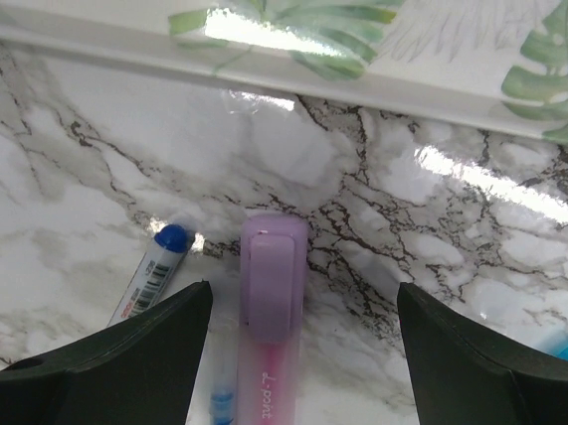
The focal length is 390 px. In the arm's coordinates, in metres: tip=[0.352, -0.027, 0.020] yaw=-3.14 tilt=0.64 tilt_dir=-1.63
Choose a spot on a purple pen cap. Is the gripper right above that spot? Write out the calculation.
Purple pen cap: at (273, 238)
Spot straight below the gripper: (304, 292)
Error right in the picture ≈ -0.011 m
Error up in the picture ≈ 0.024 m
Picture right, in the arm's axes = (cos(yaw), sin(yaw)) = (cos(-3.14), sin(-3.14)) = (-1.000, -0.002)
Picture up, in the arm's axes = (-sin(yaw), cos(yaw)) = (0.002, -1.000)
Move = error right × picture right + error up × picture up = -0.011 × (-1.000, -0.002) + 0.024 × (0.002, -1.000) = (0.011, -0.024) m
Goal = tip + move = (0.352, -0.027) + (0.011, -0.024) = (0.363, -0.051) m
Length of the move = √(0.011² + (-0.024)²) = 0.026 m
Lined up (within 0.02 m)? 0.026 ≥ 0.02, so no
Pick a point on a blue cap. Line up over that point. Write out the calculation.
Blue cap: at (171, 237)
Spot straight below the gripper: (304, 292)
Error right in the picture ≈ -0.047 m
Error up in the picture ≈ 0.023 m
Picture right, in the arm's axes = (cos(yaw), sin(yaw)) = (cos(-3.14), sin(-3.14)) = (-1.000, -0.002)
Picture up, in the arm's axes = (-sin(yaw), cos(yaw)) = (0.002, -1.000)
Move = error right × picture right + error up × picture up = -0.047 × (-1.000, -0.002) + 0.023 × (0.002, -1.000) = (0.047, -0.023) m
Goal = tip + move = (0.352, -0.027) + (0.047, -0.023) = (0.399, -0.050) m
Length of the move = √(0.047² + (-0.023)²) = 0.052 m
Lined up before the move (within 0.02 m)? 0.052 ≥ 0.02, so no
